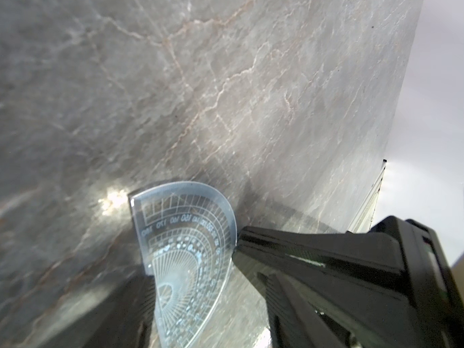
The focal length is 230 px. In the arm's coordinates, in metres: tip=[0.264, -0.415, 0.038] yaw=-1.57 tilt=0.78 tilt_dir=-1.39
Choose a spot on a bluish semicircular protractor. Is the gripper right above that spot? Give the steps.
Bluish semicircular protractor: pixel (188, 237)
Spot straight below the gripper: (179, 261)
Gap right in the image ≈ 0.005 m
Gap up in the image ≈ 0.009 m
Image right, in the arm's axes = (cos(yaw), sin(yaw)) = (cos(-1.57), sin(-1.57)) = (0.001, -1.000)
Image up, in the arm's axes = (-sin(yaw), cos(yaw)) = (1.000, 0.001)
Move = gap right × image right + gap up × image up = 0.005 × (0.001, -1.000) + 0.009 × (1.000, 0.001) = (0.009, -0.005) m
Goal = tip + move = (0.264, -0.415) + (0.009, -0.005) = (0.273, -0.420) m
Length of the move = √(0.009² + (-0.005)²) = 0.010 m
Lined up (within 0.02 m)? 0.010 < 0.02, so yes
